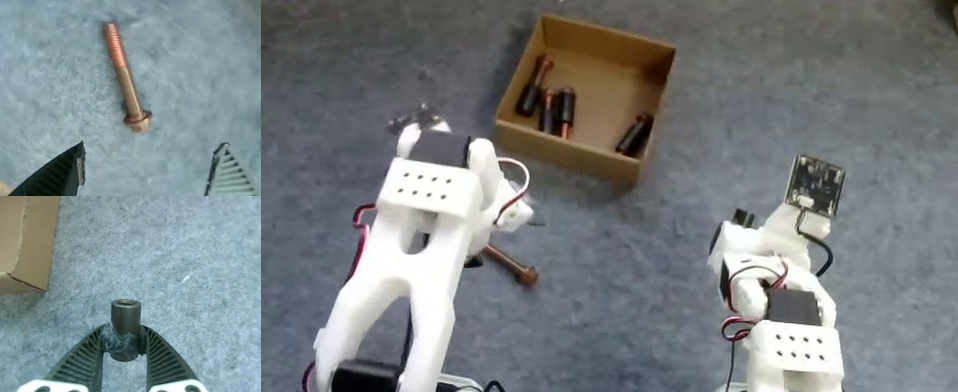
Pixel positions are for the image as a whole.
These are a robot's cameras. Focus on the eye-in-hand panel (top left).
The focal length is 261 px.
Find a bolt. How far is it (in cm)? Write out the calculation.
Position in the image: (125, 77)
Opposite edges: (114, 22), (141, 131)
Size in pixels = √((141 − 114)² + (131 − 22)²) = 112 px
Real size ≈ 7.9 cm
Depth = focal length × real size ÷ size in pixels = 261 × 7.9 ÷ 112 = 18.4 cm
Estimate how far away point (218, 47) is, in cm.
16.5
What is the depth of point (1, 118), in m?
0.201
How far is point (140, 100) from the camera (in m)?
0.185
